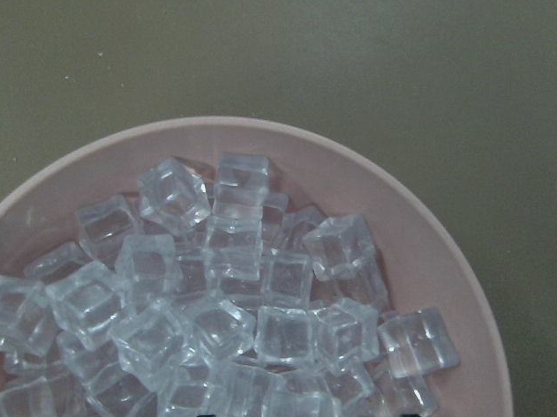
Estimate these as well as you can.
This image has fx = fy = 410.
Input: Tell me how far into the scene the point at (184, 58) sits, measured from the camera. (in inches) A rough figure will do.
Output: 11in.
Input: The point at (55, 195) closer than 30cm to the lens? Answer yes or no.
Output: Yes.
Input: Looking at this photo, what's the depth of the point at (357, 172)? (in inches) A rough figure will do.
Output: 7in.
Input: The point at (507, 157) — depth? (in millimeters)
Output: 275mm.
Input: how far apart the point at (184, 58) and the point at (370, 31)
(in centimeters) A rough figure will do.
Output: 13cm.
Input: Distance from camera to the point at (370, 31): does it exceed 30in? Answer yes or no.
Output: No.
